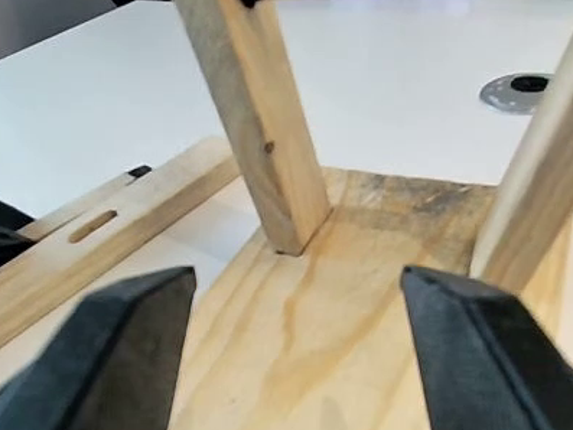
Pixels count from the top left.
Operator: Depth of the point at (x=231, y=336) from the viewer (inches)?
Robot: 6.6
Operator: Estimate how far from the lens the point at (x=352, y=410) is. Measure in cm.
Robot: 13.5
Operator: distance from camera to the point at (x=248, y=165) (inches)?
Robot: 7.0
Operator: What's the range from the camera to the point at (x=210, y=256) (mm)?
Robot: 248
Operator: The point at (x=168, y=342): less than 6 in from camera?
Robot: yep
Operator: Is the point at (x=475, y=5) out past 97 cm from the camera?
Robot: nope
